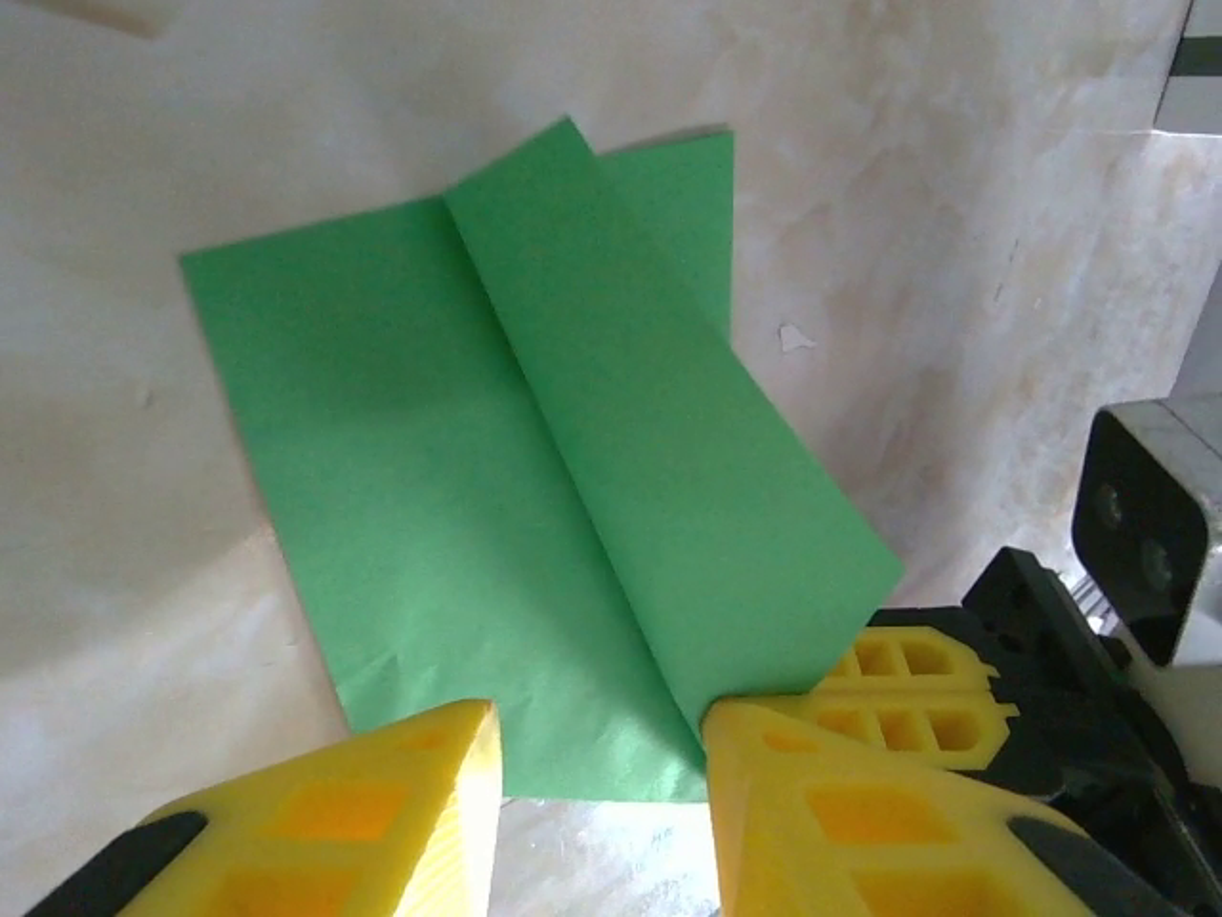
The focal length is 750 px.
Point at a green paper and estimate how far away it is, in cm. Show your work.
Position in the image: (447, 562)
Endpoints: (301, 593), (565, 469)
Size in pixels = sqrt((565 - 301)^2 + (593 - 469)^2) = 292 px
Physical size ≈ 5.1 cm
Distance from the camera = focal length * physical size / size in pixels = 750 * 5.1 / 292 = 13.1 cm
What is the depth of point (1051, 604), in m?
0.19
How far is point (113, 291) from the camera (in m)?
0.09
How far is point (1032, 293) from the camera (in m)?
0.27
